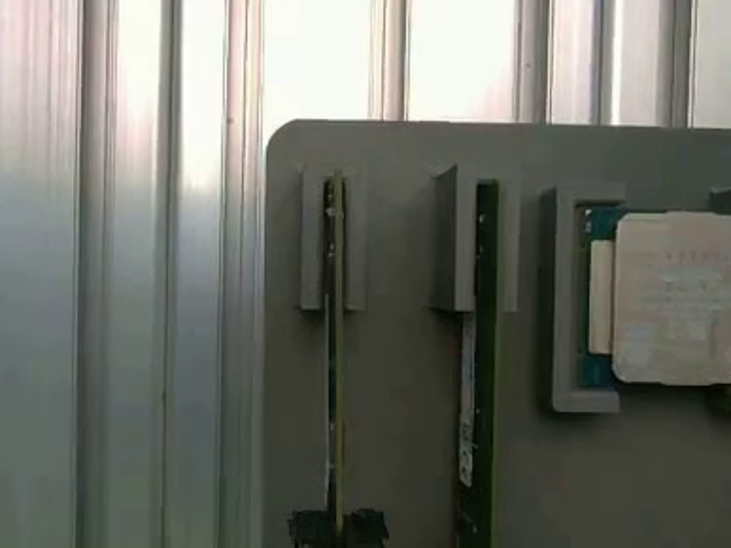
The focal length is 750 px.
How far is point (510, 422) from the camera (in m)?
0.196
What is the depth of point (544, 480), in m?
0.197
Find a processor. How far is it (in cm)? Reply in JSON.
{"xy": [688, 295], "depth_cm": 18.5}
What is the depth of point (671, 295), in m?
0.184
